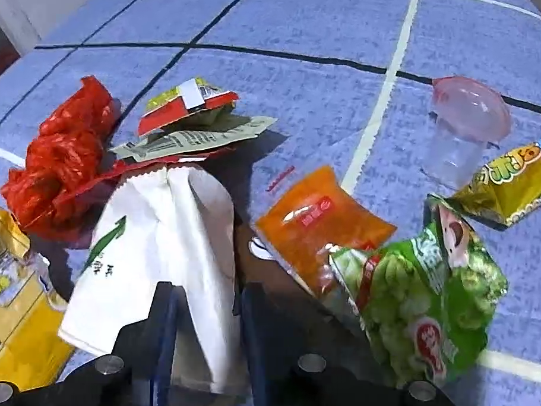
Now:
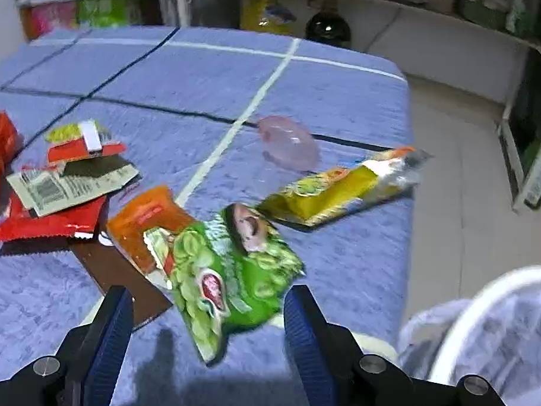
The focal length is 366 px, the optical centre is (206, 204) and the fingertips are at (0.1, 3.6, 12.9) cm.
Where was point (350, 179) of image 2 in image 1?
out of view
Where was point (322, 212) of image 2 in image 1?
[521, 207]
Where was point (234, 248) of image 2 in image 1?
[446, 275]
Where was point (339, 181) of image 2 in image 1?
[533, 164]
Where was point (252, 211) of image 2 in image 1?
[448, 208]
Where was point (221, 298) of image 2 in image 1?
[439, 353]
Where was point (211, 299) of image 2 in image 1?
[429, 358]
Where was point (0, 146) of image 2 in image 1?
[95, 121]
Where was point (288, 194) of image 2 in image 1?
[483, 181]
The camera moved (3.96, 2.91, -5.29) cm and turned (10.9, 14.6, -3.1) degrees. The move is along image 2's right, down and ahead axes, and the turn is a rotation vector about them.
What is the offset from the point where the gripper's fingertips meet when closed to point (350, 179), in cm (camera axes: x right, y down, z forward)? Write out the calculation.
Same point in image 1: out of view, so can't triangulate
Depth by eye ≈ 20.3 cm
Right of the camera ≈ 8.5 cm
Down from the camera ≈ -1.4 cm
Offset = (right, down, depth) - fingertips = (8.5, -1.4, 20.3) - (0.1, 3.6, 12.9) = (8.4, -5.0, 7.4) cm
If I closed now, would that point be between the fingertips? no
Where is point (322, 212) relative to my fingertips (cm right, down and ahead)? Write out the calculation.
Same point in image 1: (521, 207)
Lens distortion: large, but it mostly cancels out here
Without the rotation = (521, 207) rotated by (-10.9, -14.6, 3.1) degrees = (388, 284)
Parallax in y = 284 - 212 = 72 px
Pixels from centre = 284 - 204 = 80 px
Depth = (focal length × move down - pixels from centre × move ahead) / parallax = (366 × 2.91 - 80 × (-5.29)) / 72 = (1065.06 - (-423.2)) / 72 = 1488.26 / 72 = 20.7 cm
Right of the camera ≈ 6.8 cm
Down from the camera ≈ 0.5 cm
Offset = (right, down, depth) - fingertips = (6.8, 0.5, 20.7) - (0.1, 3.6, 12.9) = (6.7, -3.1, 7.8) cm
If I closed now, would that point be between the fingertips? no
